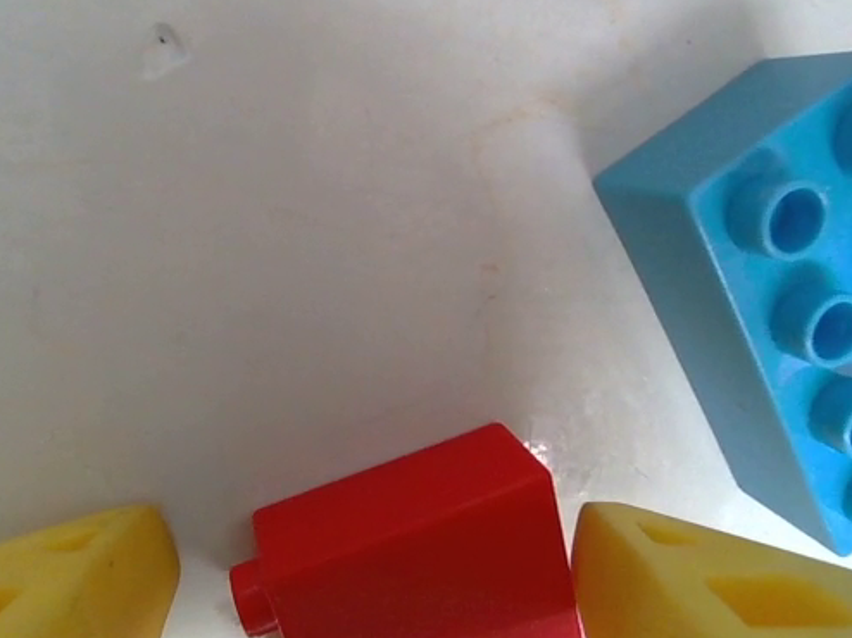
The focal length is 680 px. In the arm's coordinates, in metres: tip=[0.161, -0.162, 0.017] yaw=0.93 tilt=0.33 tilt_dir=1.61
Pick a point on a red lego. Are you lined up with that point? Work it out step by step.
Red lego: pixel (402, 566)
Spot straight below the gripper: (362, 539)
Gap right in the picture ≈ 0.003 m
Gap up in the picture ≈ 0.003 m
Picture right, in the arm's axes = (cos(yaw), sin(yaw)) = (cos(0.93), sin(0.93)) = (0.598, 0.802)
Picture up, in the arm's axes = (-sin(yaw), cos(yaw)) = (-0.802, 0.598)
Move = gap right · picture right + gap up · picture up = 0.003 · (0.598, 0.802) + 0.003 · (-0.802, 0.598) = (-0.001, 0.004) m
Target = tip + move = (0.161, -0.162) + (-0.001, 0.004) = (0.160, -0.158) m
Distance to move = √((-0.001)² + 0.004²) = 0.004 m
Lined up (within 0.02 m)? 0.004 < 0.02, so yes
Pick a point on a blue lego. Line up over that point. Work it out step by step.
Blue lego: pixel (773, 290)
Spot straight below the gripper: (362, 539)
Gap right in the picture ≈ 0.049 m
Gap up in the picture ≈ 0.036 m
Picture right, in the arm's axes = (cos(yaw), sin(yaw)) = (cos(0.93), sin(0.93)) = (0.598, 0.802)
Picture up, in the arm's axes = (-sin(yaw), cos(yaw)) = (-0.802, 0.598)
Move = gap right · picture right + gap up · picture up = 0.049 · (0.598, 0.802) + 0.036 · (-0.802, 0.598) = (0.000, 0.061) m
Target = tip + move = (0.161, -0.162) + (0.000, 0.061) = (0.161, -0.101) m
Distance to move = √(0.000² + 0.061²) = 0.061 m
Lined up already (within 0.02 m)? 0.061 ≥ 0.02, so no
